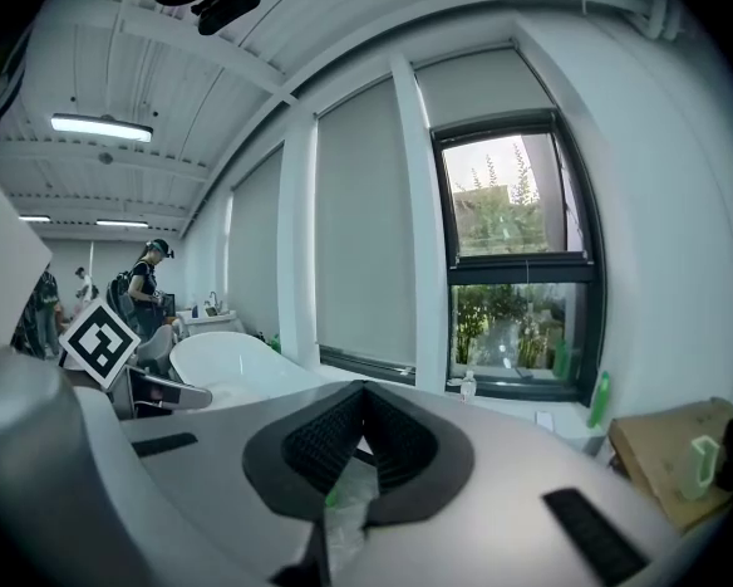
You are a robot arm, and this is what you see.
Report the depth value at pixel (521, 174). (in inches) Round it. 27 in
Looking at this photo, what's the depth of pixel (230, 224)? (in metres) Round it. 2.12 m
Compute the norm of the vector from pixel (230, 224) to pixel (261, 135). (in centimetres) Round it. 123 cm
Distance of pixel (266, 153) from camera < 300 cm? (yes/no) yes
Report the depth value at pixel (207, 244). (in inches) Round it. 90 in
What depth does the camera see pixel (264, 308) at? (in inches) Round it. 63 in
